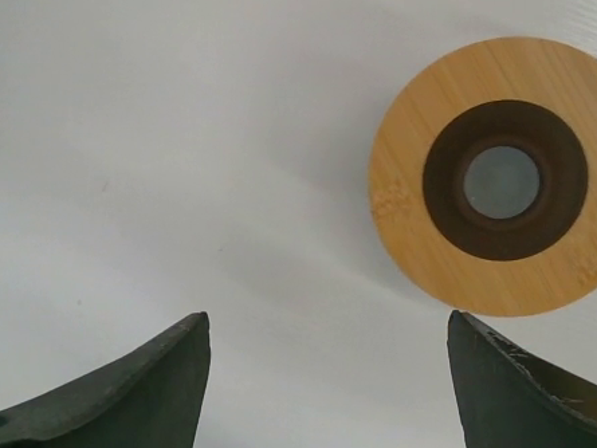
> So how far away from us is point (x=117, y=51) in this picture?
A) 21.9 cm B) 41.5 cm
B
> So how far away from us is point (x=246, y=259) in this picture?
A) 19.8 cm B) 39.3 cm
B
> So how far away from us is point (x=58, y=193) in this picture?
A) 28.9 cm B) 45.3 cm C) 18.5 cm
B
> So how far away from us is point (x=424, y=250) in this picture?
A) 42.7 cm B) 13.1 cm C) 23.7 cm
C
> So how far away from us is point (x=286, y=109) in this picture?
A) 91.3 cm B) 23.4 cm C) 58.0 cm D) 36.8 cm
D
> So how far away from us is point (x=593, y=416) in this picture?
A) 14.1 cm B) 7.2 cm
B
